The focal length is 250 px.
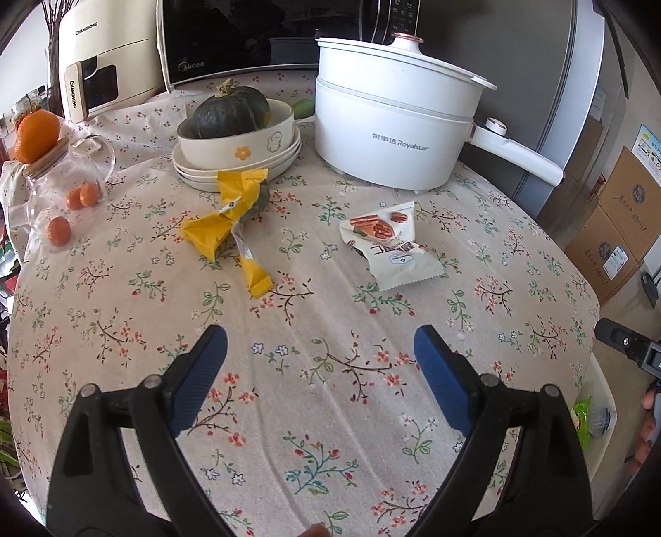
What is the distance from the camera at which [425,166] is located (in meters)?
0.27

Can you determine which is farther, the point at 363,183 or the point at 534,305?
the point at 363,183

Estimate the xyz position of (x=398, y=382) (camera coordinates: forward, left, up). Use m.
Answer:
(0.163, -0.057, -0.089)

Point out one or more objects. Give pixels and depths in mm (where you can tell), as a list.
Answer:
- dark squash (231,111): 235 mm
- white electric pot (393,132): 243 mm
- flowered tablecloth (330,371): 169 mm
- microwave (264,37)
- white snack wrapper (391,247): 221 mm
- torn yellow wrapper (227,228): 215 mm

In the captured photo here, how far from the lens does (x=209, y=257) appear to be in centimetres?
21.1

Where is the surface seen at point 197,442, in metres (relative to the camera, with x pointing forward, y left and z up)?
(0.124, 0.083, -0.124)

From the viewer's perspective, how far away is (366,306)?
205 millimetres

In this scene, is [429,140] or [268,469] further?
[429,140]

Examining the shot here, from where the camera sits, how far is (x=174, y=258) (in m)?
0.22

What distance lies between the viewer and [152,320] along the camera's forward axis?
0.18 metres

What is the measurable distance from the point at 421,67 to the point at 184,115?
0.37 meters

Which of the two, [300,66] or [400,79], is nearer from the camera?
[400,79]

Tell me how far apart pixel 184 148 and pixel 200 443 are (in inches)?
11.50

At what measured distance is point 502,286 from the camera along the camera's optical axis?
224 millimetres

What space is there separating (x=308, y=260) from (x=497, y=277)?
0.689 feet

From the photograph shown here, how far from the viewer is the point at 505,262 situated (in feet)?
0.81

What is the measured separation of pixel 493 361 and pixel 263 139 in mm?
312

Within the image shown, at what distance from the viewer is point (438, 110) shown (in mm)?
214
